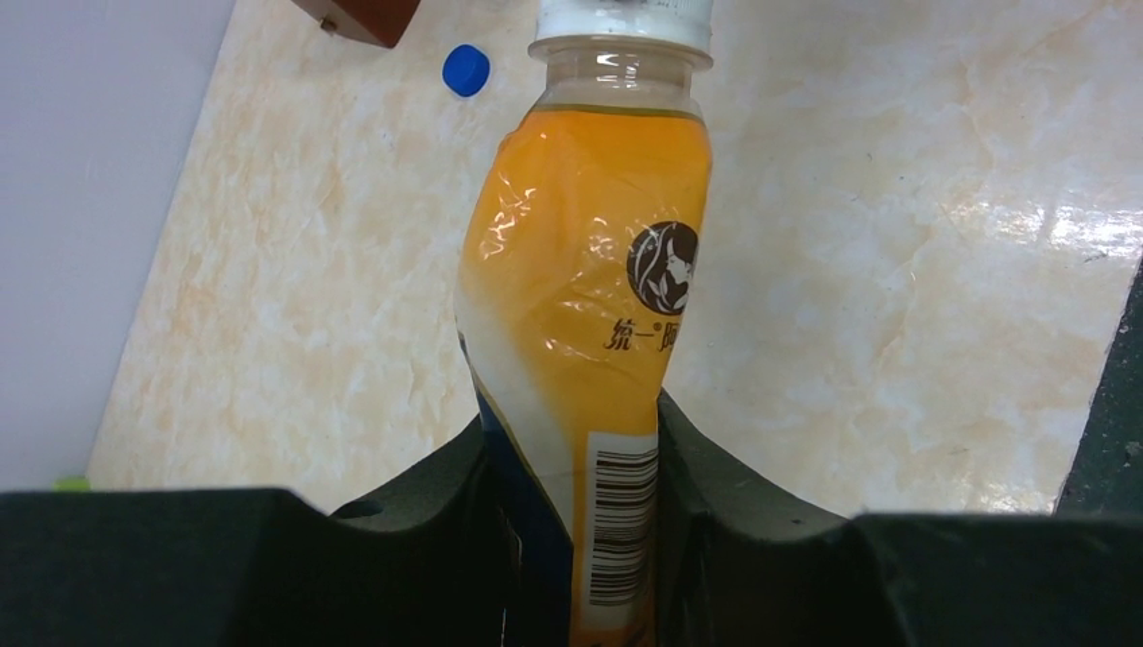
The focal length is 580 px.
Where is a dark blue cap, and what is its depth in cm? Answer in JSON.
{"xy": [465, 64], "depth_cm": 36.4}
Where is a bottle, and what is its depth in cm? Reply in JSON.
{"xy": [581, 243], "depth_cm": 8.1}
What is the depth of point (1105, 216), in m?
0.201
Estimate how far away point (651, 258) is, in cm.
8.2
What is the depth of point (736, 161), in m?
0.273
